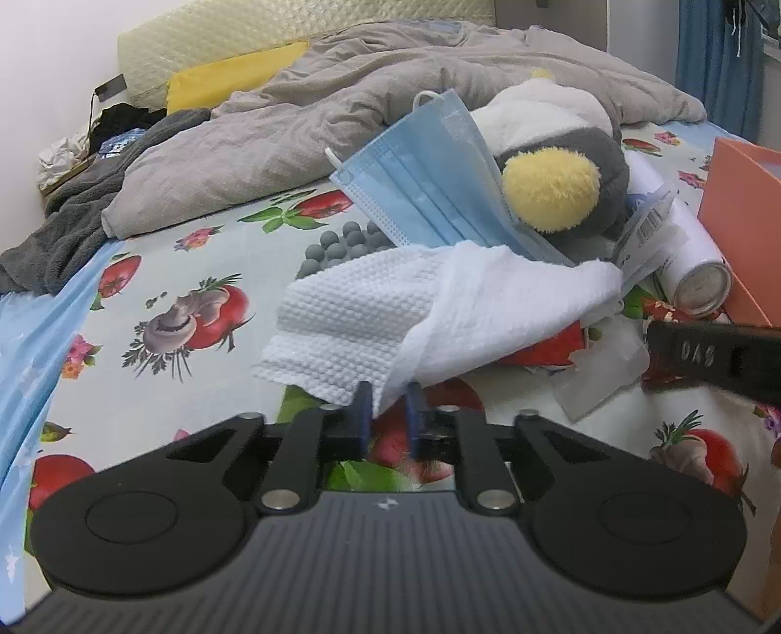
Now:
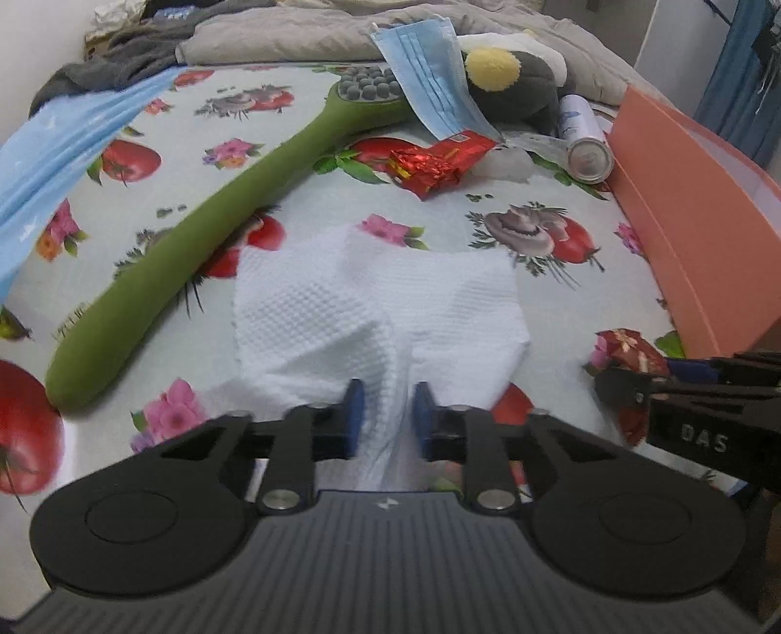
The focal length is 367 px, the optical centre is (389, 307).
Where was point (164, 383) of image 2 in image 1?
out of view
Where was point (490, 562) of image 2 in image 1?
on the gripper
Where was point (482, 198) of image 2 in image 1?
hidden
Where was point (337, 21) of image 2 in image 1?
[280, 125]
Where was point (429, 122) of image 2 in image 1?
hidden
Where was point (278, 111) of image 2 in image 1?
[231, 343]
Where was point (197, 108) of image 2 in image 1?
[127, 348]
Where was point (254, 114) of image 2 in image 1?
[198, 360]
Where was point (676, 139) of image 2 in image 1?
out of view
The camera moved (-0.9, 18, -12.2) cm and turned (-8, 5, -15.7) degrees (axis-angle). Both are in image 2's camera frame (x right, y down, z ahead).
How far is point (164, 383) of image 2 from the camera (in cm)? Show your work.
In image 1: out of view, so can't triangulate
Estimated depth: about 15.9 cm
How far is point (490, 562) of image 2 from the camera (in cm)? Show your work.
In image 1: it moves with the camera, so can't triangulate
Estimated depth: about 4.3 cm
